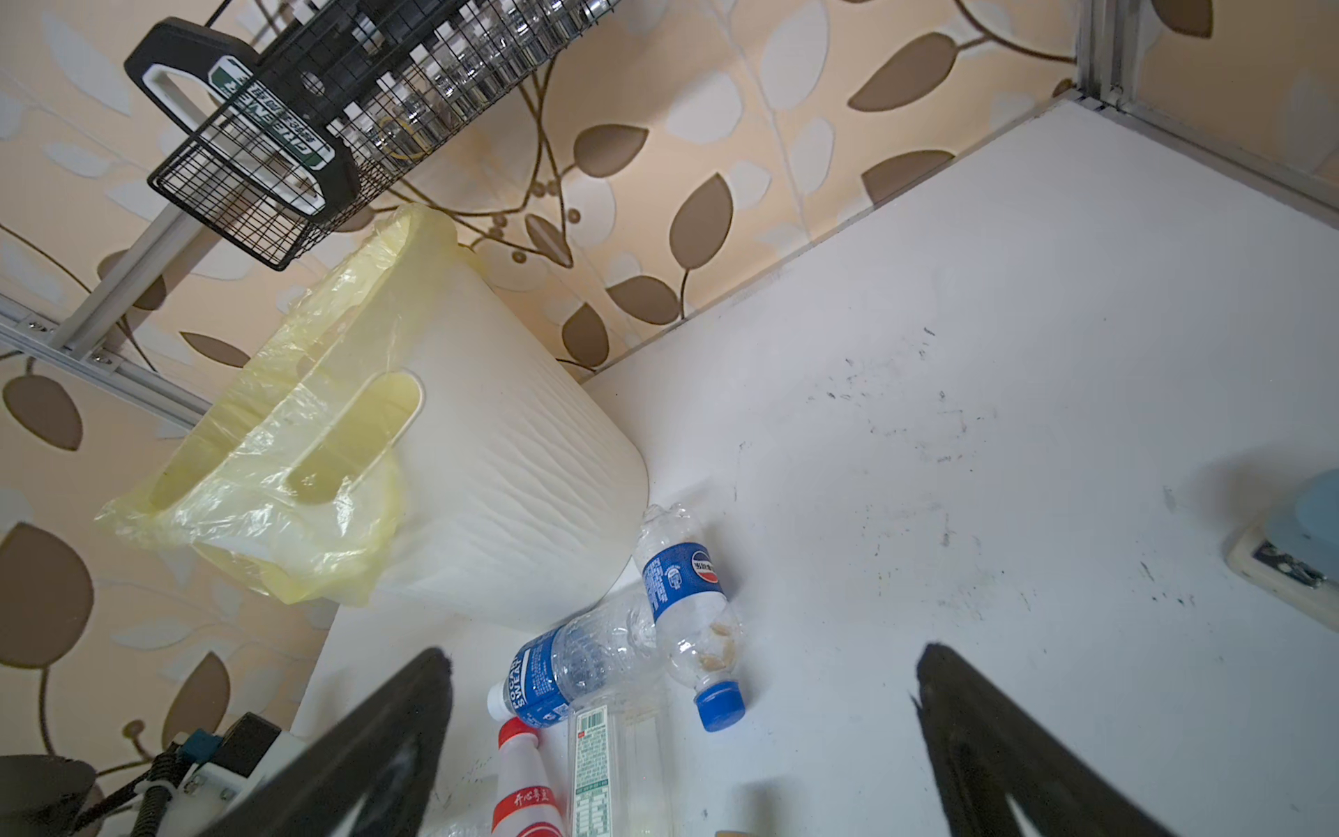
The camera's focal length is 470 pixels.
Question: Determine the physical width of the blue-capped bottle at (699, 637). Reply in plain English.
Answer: The width of the blue-capped bottle at (699, 637) is 5.6 centimeters.

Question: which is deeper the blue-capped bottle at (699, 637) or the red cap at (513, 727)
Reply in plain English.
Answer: Depth comparison of the blue-capped bottle at (699, 637) and the red cap at (513, 727): the farther is the red cap.

